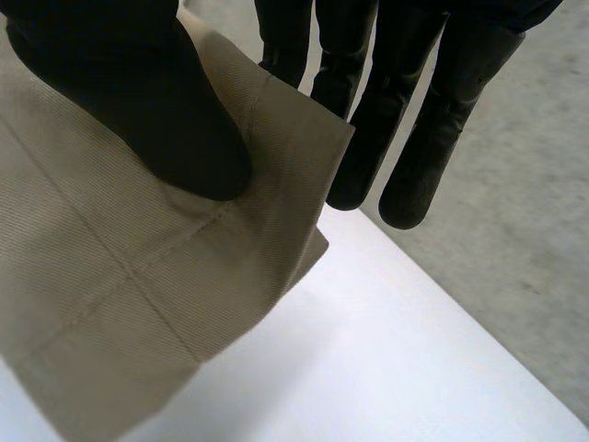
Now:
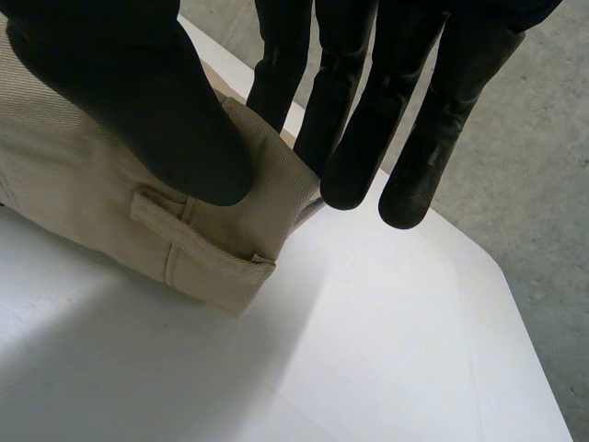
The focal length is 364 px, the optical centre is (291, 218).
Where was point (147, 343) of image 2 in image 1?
out of view
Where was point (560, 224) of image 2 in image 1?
out of view
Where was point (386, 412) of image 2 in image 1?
out of view
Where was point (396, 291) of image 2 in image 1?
out of view
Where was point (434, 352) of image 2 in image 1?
out of view
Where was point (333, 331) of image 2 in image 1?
out of view
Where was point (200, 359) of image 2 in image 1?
out of view
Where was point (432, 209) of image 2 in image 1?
[517, 361]
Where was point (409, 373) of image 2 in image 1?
out of view
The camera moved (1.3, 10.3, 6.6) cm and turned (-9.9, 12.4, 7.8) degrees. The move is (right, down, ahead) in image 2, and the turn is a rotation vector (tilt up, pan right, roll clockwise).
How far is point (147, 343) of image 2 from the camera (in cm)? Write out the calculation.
Same point in image 1: out of view, so can't triangulate
Depth ≈ 16.1 cm
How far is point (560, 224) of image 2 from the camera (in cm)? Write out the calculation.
Same point in image 1: out of view, so can't triangulate
Depth ≈ 61.2 cm
